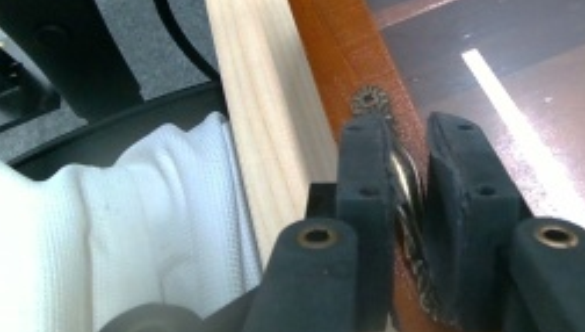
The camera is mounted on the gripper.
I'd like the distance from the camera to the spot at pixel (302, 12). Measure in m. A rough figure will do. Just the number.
0.17
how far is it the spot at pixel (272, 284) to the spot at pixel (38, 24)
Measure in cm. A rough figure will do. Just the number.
40
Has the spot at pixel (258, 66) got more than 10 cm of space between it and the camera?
Yes
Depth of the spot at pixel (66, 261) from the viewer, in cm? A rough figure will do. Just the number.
26
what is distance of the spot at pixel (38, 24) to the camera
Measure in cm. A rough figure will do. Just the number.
39
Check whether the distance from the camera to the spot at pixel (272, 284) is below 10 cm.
Yes
